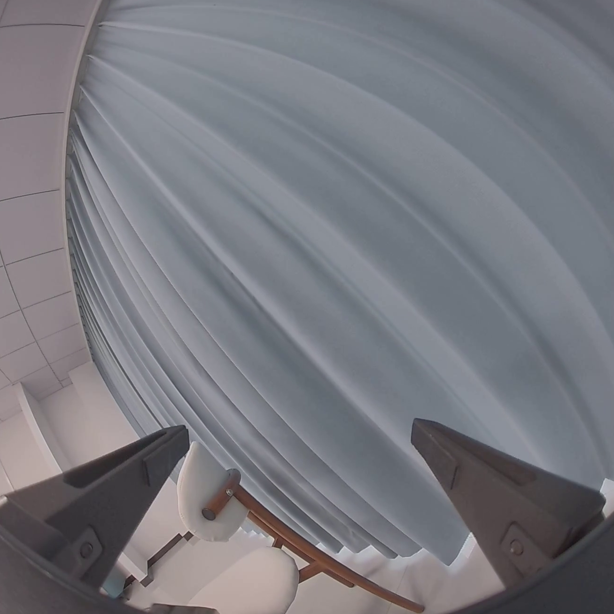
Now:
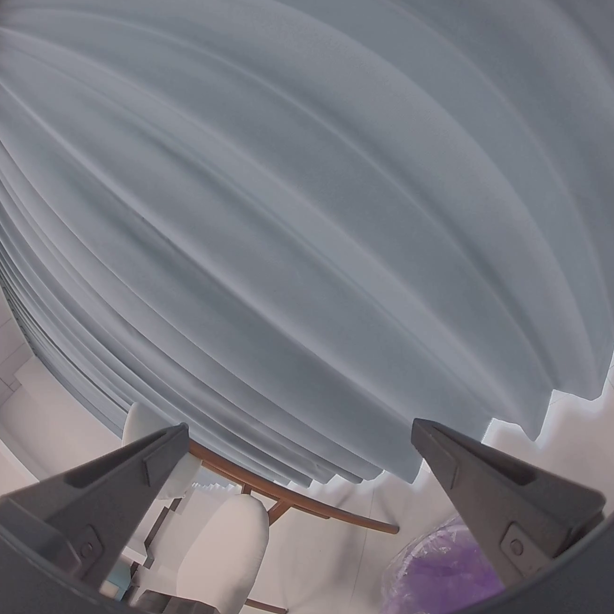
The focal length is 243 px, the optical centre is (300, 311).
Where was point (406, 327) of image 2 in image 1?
[472, 412]
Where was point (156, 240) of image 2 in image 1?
[241, 295]
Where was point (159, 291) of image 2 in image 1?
[238, 343]
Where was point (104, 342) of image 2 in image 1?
[168, 372]
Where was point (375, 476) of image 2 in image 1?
[412, 554]
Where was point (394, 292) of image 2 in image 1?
[468, 383]
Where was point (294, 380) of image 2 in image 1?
[352, 449]
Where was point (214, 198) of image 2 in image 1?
[305, 271]
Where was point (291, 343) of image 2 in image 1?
[355, 412]
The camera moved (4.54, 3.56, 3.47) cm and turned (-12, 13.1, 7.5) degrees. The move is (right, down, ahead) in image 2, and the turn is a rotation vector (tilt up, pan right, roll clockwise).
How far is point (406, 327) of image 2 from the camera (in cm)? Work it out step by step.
In image 1: (472, 412)
Lens distortion: too large to triangulate
Estimated depth ≈ 45.1 cm
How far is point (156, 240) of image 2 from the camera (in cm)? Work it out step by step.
In image 1: (241, 295)
Lens distortion: too large to triangulate
Estimated depth ≈ 52.4 cm
